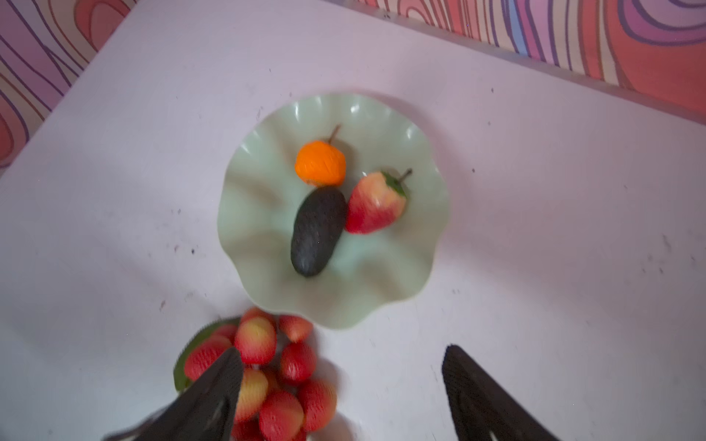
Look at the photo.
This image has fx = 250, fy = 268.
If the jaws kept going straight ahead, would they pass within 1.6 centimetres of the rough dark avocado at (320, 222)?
No
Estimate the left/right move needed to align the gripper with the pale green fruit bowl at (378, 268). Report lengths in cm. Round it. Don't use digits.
Right by four centimetres
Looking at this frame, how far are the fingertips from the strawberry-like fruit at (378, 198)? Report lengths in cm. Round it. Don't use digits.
Seventeen centimetres
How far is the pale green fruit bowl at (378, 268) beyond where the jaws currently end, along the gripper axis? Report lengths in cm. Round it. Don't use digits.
Fifteen centimetres
